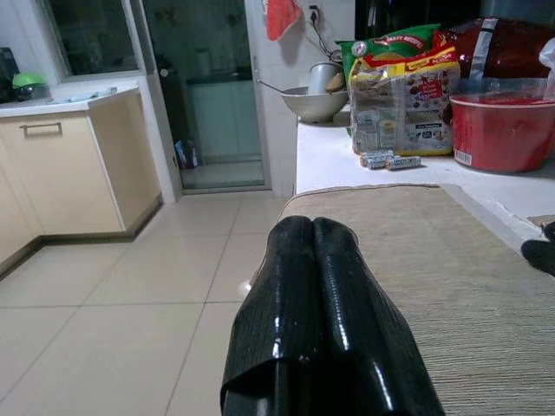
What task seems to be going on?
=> Unclear, perhaps tidying a kitchen table
Quick check: how far is the metal bowl at [314, 103] from point [428, 33]? No need to be exact. Don't use digits.
=> Twenty-five centimetres
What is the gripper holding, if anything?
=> Nothing that can be seen
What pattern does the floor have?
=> Large pale tiles with thin grout lines
Could you estimate how far the metal bowl at [314, 103] is from the camera? No need to be exact. Don't use digits.
=> Seventy-two centimetres
